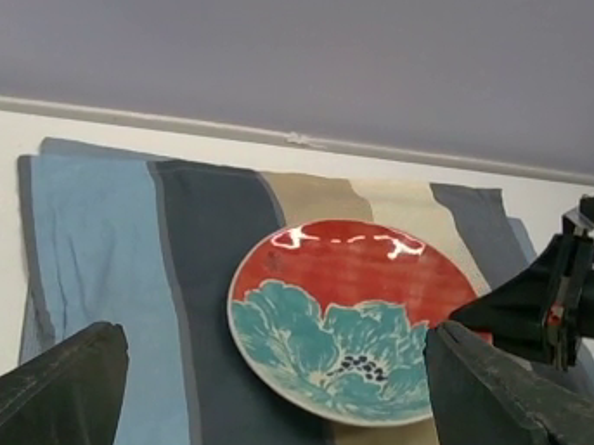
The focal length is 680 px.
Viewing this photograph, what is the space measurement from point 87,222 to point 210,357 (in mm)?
168

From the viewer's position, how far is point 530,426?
0.275 feet

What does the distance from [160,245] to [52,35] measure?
0.24 meters

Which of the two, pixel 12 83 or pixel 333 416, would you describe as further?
pixel 12 83

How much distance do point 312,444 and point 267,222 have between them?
226 mm

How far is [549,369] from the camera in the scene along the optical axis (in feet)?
2.07

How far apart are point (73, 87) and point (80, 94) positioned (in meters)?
0.01

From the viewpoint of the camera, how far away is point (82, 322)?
0.51 meters

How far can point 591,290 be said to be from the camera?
51.6 centimetres

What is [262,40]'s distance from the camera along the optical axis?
0.71 meters

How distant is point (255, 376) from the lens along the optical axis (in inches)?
20.42

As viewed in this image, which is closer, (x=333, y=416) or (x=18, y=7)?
(x=333, y=416)

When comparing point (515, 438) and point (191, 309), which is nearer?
point (515, 438)

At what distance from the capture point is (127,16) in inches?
25.98

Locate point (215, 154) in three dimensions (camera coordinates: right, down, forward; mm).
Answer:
(-86, -71, 724)

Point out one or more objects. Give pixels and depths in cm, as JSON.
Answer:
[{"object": "mat", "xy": [154, 402], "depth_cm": 47.6}]

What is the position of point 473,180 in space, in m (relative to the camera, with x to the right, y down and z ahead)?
(0.225, -0.052, 0.865)

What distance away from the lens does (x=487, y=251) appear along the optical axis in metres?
0.74
